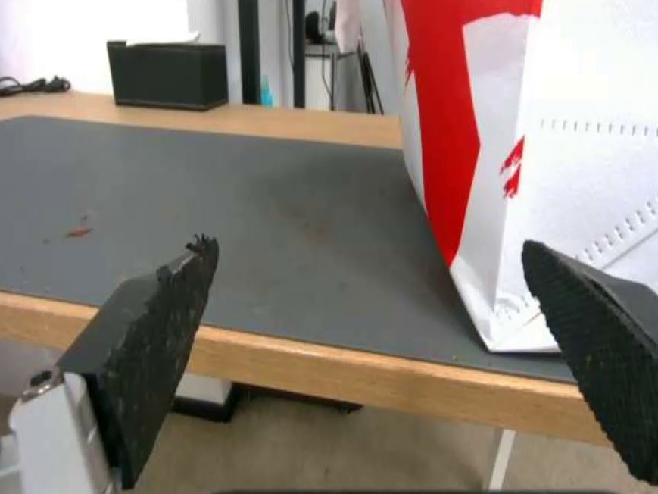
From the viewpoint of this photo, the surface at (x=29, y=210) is 14.6 in away.
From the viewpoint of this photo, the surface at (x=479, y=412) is 9.1 in away.
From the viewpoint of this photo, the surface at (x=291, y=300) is 10.7 in away.
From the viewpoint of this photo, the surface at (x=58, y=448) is 2.7 in away.
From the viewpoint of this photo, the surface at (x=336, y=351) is 9.4 in away.
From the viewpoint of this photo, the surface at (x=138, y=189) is 16.3 in away.
